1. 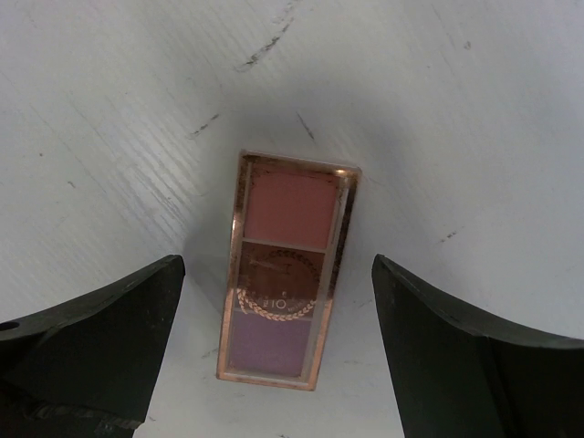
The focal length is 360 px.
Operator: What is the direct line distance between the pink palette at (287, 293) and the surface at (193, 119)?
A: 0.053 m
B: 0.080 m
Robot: B: 0.080 m
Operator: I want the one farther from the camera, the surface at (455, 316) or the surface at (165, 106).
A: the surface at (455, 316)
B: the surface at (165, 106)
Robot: B: the surface at (165, 106)
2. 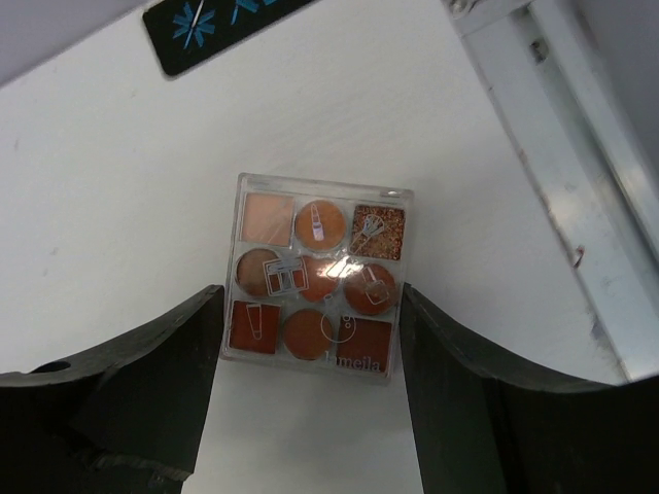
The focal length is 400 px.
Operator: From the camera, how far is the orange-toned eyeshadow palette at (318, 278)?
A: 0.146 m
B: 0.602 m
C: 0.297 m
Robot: A: 0.146 m
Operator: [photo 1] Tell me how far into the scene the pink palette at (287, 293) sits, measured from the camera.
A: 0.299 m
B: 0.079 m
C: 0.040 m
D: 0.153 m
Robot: D: 0.153 m
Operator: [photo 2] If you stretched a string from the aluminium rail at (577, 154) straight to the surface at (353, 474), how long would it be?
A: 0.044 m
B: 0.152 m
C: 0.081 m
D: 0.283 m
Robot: B: 0.152 m
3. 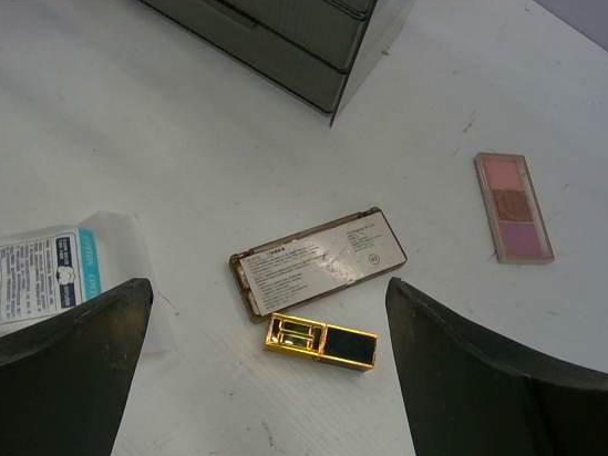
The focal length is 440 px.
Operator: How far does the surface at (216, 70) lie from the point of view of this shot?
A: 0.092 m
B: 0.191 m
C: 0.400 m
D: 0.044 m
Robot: C: 0.400 m
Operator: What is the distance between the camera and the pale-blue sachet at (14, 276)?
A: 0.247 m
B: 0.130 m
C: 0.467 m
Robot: A: 0.247 m
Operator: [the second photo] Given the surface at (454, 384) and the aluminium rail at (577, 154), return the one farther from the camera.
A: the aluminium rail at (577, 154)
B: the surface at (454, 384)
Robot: A: the aluminium rail at (577, 154)
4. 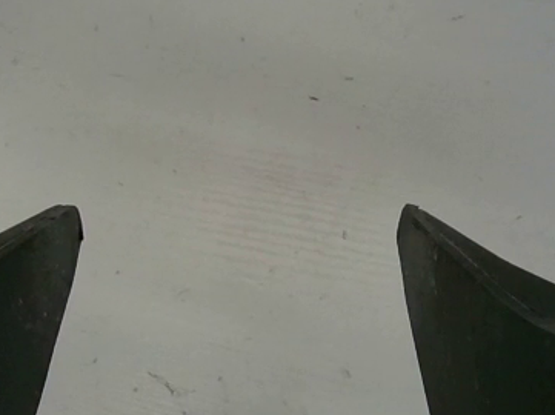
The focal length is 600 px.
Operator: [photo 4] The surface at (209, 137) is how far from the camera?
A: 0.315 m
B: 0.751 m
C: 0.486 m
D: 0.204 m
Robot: A: 0.315 m
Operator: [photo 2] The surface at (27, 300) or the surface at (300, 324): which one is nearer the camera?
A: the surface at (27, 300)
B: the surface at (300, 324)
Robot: B: the surface at (300, 324)
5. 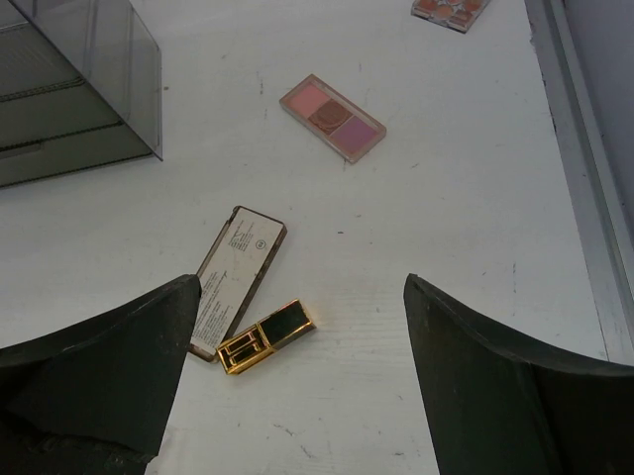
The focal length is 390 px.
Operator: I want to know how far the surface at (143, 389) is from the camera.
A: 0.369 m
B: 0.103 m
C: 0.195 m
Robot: B: 0.103 m
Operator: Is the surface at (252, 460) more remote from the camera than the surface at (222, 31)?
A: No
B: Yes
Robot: A: No
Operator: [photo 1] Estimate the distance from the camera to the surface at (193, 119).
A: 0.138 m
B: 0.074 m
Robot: A: 0.138 m
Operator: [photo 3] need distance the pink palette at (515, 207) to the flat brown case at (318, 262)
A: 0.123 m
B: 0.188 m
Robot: B: 0.188 m
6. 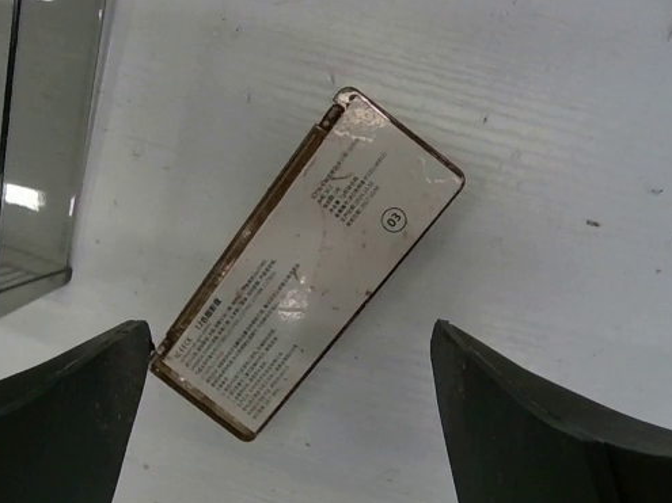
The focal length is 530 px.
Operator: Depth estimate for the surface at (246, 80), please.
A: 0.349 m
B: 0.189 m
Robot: B: 0.189 m
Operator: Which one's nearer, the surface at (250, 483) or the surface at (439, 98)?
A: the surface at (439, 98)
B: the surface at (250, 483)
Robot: A: the surface at (439, 98)
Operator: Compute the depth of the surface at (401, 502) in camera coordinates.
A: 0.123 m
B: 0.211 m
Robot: B: 0.211 m
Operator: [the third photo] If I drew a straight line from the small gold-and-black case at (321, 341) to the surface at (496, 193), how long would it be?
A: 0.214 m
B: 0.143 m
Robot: A: 0.214 m
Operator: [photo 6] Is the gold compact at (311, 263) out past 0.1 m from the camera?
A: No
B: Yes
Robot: B: Yes
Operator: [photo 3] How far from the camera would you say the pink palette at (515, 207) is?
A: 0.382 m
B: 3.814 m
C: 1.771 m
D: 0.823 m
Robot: A: 0.382 m
